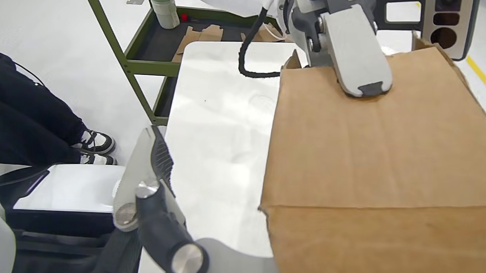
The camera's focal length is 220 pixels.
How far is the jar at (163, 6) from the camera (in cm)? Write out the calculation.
True span ≈ 7.9 cm
Edges: (153, 9), (175, 3)
Span in the image = √((175 − 153)² + (9 − 3)²) = 23 px
Depth = focal length × true span ÷ span in the image = 220 × 7.9 ÷ 23 = 75.6 cm
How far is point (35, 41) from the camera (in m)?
1.27
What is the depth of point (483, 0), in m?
2.83
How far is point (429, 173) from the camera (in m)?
0.07
